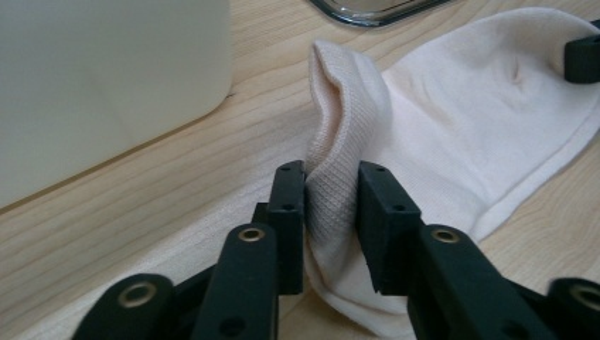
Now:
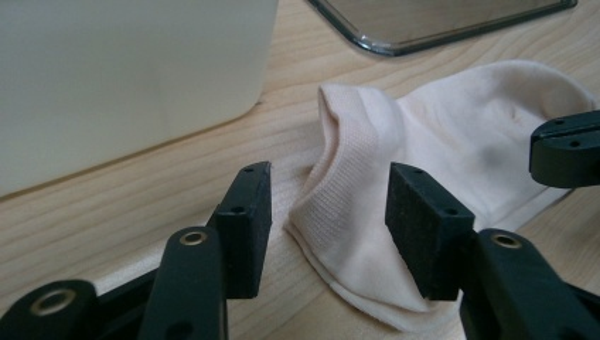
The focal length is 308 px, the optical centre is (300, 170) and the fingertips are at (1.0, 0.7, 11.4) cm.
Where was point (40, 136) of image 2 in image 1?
out of view
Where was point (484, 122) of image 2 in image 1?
[480, 88]
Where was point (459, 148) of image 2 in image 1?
[451, 122]
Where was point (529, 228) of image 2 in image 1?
[532, 203]
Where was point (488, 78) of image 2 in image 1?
[491, 33]
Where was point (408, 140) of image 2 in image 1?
[394, 120]
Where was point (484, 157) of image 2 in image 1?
[480, 130]
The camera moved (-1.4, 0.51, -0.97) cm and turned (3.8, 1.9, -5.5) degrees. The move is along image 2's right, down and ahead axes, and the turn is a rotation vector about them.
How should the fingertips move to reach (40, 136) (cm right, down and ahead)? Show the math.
Match in image 1: out of view, so can't triangulate
Depth ≈ 9.6 cm
Right of the camera = (x − centre x) × depth ÷ focal length = (40 − 300) × 9.6 ÷ 308 = -8.1 cm
Down from the camera = (y − centre y) × depth ÷ focal length = (136 − 170) × 9.6 ÷ 308 = -1.1 cm
From the fingertips = (right, down, depth) − fingertips = (-8.1, -1.1, 9.6) − (1.0, 0.7, 11.4) = (-9.1, -1.8, -1.8) cm
Between the fingers? no
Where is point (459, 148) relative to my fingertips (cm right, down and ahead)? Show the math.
Match in image 1: (451, 122)
Lens distortion: small
With the camera's turn undone = (451, 122) rotated by (-3.8, -1.9, 5.5) degrees = (440, 157)
Disparity in x = 440 − 459 = -19 px
Pixels from centre = 440 − 300 = 140 px
Depth = (focal length × move right − pixels from centre × move ahead) ÷ disparity = (308 × (-1.4) − 140 × (-0.97)) ÷ (-19) = (-431.2 − (-135.8)) ÷ (-19) = -295.4 ÷ (-19) = 15.5 cm
Right of the camera = (x − centre x) × depth ÷ focal length = (459 − 300) × 15.5 ÷ 308 = 8.0 cm
Down from the camera = (y − centre y) × depth ÷ focal length = (148 − 170) × 15.5 ÷ 308 = -1.1 cm
From the fingertips = (right, down, depth) − fingertips = (8.0, -1.1, 15.5) − (1.0, 0.7, 11.4) = (7.0, -1.8, 4.1) cm
Between the fingers? no
